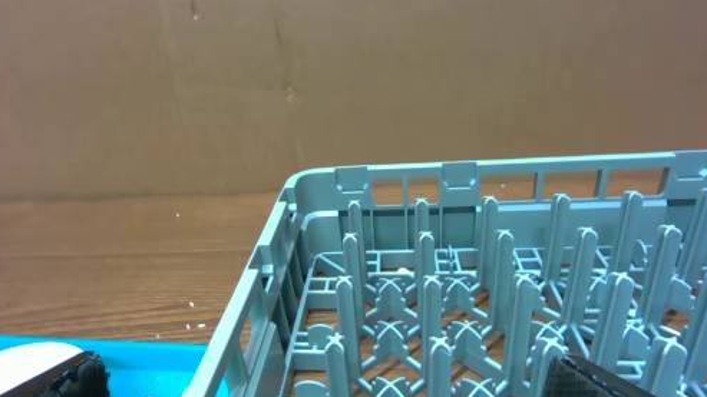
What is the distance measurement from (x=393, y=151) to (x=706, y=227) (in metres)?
0.337

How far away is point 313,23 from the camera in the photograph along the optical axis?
0.552 m

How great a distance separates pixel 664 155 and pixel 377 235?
0.813ft

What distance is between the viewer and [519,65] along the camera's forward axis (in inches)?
21.81

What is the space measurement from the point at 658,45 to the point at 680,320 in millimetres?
335

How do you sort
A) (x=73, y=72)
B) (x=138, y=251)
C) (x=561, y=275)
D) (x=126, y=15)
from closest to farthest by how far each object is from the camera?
(x=561, y=275) → (x=138, y=251) → (x=126, y=15) → (x=73, y=72)

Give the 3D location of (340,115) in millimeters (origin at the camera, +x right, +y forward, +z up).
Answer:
(-17, 594, 105)

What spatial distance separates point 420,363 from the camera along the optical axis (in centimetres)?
32.3

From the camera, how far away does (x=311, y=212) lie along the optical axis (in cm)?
42.9

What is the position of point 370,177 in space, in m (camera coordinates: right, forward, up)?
(0.015, 0.418, 0.019)

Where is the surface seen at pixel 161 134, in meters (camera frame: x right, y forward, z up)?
(-0.263, 0.624, 0.088)

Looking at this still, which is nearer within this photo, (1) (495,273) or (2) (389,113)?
(1) (495,273)

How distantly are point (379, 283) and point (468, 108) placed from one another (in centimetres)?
27.8

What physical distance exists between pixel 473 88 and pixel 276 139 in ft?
0.842

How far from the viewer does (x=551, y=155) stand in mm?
593

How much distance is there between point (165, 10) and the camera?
558mm

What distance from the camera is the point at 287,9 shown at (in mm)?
547

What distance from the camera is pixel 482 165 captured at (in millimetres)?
407

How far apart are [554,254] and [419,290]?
0.384 feet

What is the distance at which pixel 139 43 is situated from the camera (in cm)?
57.7

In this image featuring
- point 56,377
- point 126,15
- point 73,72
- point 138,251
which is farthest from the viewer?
point 73,72

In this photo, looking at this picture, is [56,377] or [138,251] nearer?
[56,377]

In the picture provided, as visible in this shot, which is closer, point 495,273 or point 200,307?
point 495,273
